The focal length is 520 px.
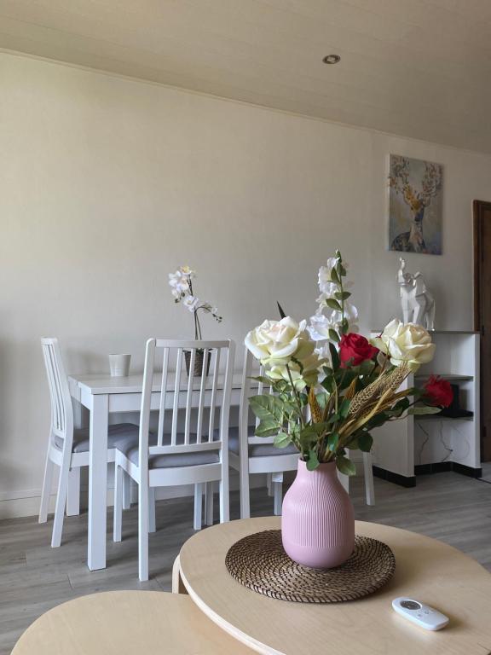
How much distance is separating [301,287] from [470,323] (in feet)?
5.28

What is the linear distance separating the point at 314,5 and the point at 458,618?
2.56 meters

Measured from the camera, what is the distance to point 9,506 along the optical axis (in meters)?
2.87

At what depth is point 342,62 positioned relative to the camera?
9.88ft

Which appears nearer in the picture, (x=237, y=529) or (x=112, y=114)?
(x=237, y=529)

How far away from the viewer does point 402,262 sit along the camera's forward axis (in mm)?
3822

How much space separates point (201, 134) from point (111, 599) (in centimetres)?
289

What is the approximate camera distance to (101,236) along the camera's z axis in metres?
3.11

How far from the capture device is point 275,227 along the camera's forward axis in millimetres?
3600

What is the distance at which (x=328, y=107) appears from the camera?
3584 millimetres

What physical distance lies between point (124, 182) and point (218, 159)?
0.64 m

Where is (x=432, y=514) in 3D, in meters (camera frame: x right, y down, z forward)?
(1.05, 1.05, 2.95)

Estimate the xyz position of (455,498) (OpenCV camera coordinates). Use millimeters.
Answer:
(1312, 1067, 3277)

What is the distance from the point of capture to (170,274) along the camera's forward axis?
10.2ft

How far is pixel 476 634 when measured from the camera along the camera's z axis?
2.85 ft

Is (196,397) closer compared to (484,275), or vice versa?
(196,397)

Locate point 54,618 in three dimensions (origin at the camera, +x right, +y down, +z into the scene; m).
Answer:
(-0.38, 0.58, 1.05)

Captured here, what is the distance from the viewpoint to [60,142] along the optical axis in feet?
9.91

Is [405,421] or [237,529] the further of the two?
[405,421]

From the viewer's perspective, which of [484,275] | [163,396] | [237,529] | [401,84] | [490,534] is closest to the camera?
[237,529]

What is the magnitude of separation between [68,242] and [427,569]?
2584mm

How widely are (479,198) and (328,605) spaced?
4188mm

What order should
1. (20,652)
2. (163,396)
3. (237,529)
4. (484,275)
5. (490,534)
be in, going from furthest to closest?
(484,275)
(490,534)
(163,396)
(237,529)
(20,652)
